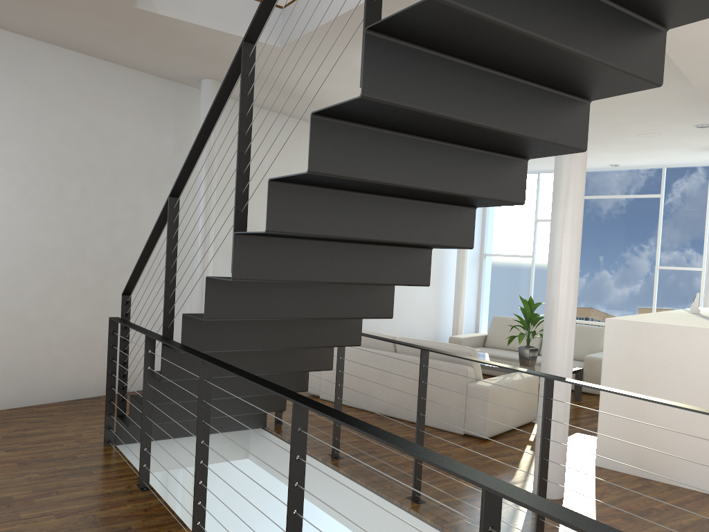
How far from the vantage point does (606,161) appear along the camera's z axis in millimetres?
7142

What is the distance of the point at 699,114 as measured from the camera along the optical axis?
4890mm

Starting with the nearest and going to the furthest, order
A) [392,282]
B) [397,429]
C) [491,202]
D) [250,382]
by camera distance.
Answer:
[250,382] → [491,202] → [392,282] → [397,429]

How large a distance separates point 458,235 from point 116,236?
3.01 meters

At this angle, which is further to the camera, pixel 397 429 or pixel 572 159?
pixel 397 429

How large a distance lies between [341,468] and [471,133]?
201cm

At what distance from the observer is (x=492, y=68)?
5.76 feet

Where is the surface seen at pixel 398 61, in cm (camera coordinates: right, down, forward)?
(11, -57, 158)

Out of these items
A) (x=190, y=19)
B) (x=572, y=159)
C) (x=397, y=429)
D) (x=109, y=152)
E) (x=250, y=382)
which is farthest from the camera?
(x=109, y=152)

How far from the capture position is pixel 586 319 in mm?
7925

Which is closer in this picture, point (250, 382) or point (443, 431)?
point (250, 382)

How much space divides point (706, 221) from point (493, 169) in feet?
19.9

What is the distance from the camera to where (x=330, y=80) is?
451cm

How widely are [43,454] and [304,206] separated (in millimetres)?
2181

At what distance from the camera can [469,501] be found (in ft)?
9.39

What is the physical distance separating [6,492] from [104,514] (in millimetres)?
517

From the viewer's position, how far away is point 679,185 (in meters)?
7.25

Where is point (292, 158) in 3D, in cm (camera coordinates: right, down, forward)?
(-59, -117, 582)

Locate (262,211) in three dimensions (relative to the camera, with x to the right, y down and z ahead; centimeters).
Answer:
(-84, -64, 557)

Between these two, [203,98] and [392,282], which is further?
[203,98]

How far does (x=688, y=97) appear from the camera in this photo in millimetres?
4441

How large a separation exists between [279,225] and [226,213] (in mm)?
3432

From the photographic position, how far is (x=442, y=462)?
1185 millimetres
